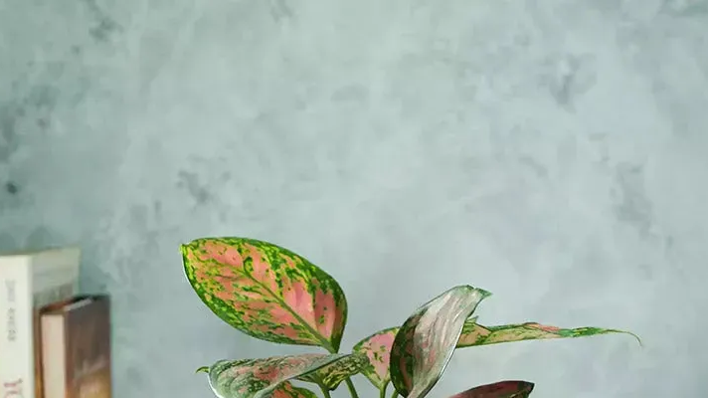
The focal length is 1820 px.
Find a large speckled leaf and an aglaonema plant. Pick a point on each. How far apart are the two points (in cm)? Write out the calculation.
Large speckled leaf: at (523, 332), depth ≈ 89.4 cm
Aglaonema plant: at (380, 357), depth ≈ 97.6 cm
Gap across the image ≈ 7.0 cm
Depth gap = 97.6 − 89.4 = 8.2 cm
Total distance = √(gap across the image² + depth gap²) = √(7.0² + 8.2²) = 10.8 cm
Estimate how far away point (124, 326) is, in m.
1.315
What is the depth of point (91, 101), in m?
1.294
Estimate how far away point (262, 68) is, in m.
1.280
